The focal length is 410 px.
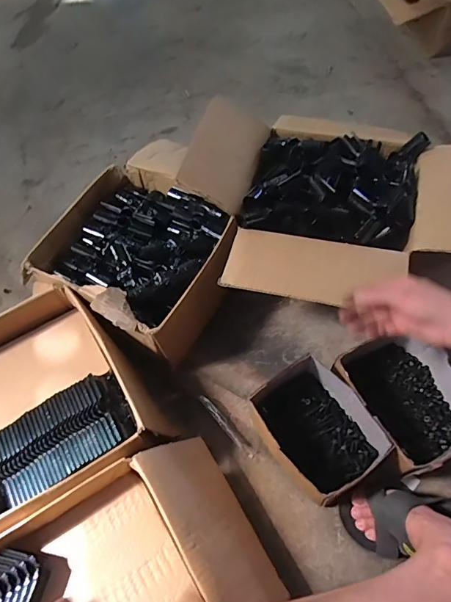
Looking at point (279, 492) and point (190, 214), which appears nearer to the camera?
point (279, 492)

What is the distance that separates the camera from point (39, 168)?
42.61 inches

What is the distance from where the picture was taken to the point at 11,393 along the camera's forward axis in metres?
0.69

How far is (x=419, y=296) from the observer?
1.650ft

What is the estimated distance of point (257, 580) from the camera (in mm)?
525

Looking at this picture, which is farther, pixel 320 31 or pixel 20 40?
pixel 20 40

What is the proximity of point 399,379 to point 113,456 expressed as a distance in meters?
0.49

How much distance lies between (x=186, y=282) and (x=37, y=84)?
0.90 meters

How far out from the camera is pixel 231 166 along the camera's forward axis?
0.79 m

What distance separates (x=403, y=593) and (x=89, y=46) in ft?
5.15

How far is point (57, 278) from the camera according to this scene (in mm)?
743

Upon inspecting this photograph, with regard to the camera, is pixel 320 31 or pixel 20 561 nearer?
pixel 20 561

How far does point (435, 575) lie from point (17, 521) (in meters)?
0.53

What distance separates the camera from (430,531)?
49.0 centimetres

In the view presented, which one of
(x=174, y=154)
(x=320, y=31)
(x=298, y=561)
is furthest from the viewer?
(x=320, y=31)

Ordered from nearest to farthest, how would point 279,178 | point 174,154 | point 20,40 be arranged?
point 279,178
point 174,154
point 20,40

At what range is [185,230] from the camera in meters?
0.85

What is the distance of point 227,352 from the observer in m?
0.81

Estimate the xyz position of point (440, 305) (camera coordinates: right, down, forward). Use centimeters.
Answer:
(25.4, 0.6, 48.7)

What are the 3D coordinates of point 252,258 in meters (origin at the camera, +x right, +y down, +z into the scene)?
(0.047, -0.070, 0.713)

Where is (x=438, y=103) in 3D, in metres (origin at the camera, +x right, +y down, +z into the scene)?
(0.569, -0.522, 1.139)

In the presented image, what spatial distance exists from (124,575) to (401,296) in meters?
0.52

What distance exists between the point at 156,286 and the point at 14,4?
1402 mm
